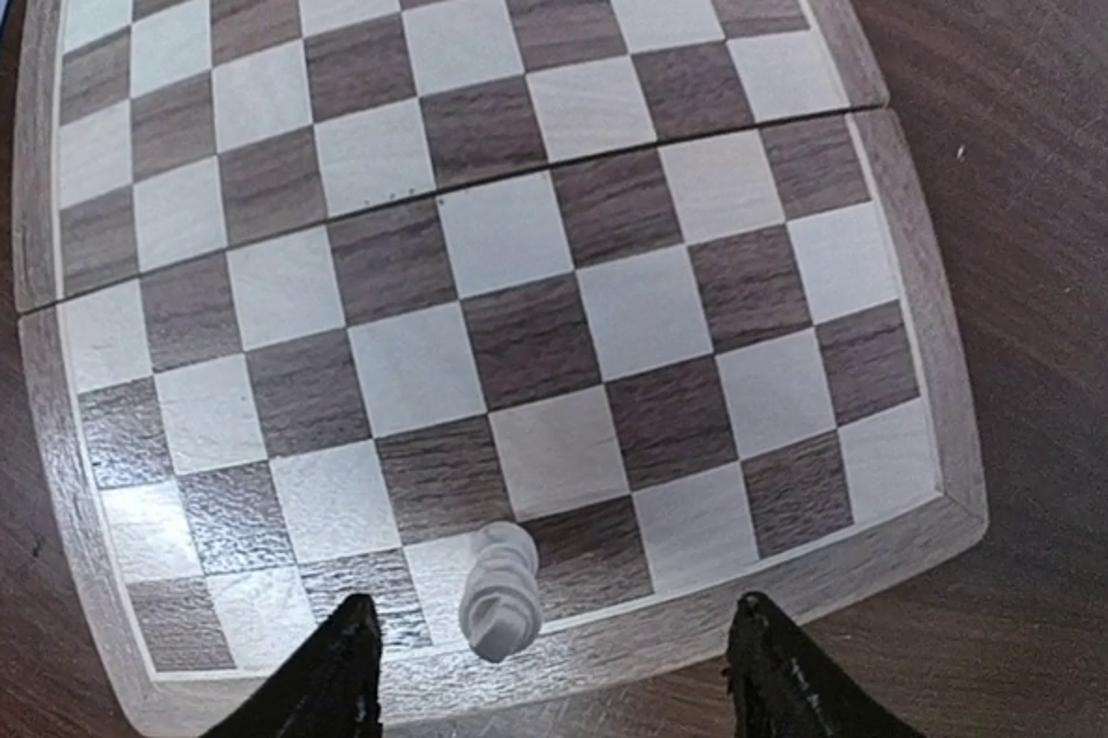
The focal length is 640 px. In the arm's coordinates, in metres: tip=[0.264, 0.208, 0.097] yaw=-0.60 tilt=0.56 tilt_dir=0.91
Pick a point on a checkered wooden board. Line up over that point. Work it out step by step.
Checkered wooden board: pixel (468, 202)
Spot straight below the gripper: (547, 543)
Offset right in the picture ≈ -0.019 m
Offset up in the picture ≈ 0.089 m
Picture right, in the arm's axes = (cos(yaw), sin(yaw)) = (cos(-0.60), sin(-0.60)) = (0.825, -0.565)
Picture up, in the arm's axes = (-sin(yaw), cos(yaw)) = (0.565, 0.825)
Move = offset right · picture right + offset up · picture up = -0.019 · (0.825, -0.565) + 0.089 · (0.565, 0.825) = (0.035, 0.084) m
Target = tip + move = (0.264, 0.208) + (0.035, 0.084) = (0.299, 0.292) m
Length of the move = √(0.035² + 0.084²) = 0.091 m
Lined up before moving (within 0.02 m)? 0.091 ≥ 0.02, so no
